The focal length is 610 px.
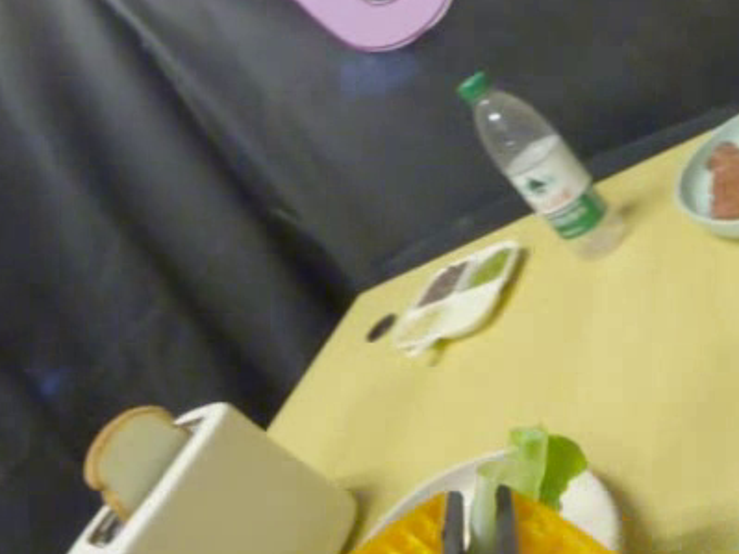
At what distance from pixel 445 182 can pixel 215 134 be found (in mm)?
479

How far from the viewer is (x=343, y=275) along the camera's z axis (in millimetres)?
1228

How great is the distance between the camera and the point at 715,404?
328 mm

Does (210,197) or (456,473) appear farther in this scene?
(210,197)

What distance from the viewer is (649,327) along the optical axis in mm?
439

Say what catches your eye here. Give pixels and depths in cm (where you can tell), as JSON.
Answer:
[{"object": "water bottle", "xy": [549, 175]}, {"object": "leafy greens", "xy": [541, 464]}, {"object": "cream toaster", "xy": [215, 536], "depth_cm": 40.5}, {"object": "small divided dish", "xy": [456, 295], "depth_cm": 71.8}]

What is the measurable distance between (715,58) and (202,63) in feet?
3.04

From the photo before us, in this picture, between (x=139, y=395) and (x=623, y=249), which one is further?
(x=139, y=395)

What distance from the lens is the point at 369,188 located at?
1.13 meters

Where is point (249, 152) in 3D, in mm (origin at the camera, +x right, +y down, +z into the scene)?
(-241, -272, 1151)

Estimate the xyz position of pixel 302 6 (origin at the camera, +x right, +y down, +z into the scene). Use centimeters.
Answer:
(-13.7, -53.5, 96.6)

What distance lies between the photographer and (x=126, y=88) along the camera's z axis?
42.96 inches

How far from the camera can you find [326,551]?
46.2 cm

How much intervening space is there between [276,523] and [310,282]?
31.13 inches

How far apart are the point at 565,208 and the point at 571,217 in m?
0.01

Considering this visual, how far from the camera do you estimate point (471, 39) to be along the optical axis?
84.8cm

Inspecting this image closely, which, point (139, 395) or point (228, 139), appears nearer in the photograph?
point (139, 395)

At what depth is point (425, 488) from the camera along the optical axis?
402 mm
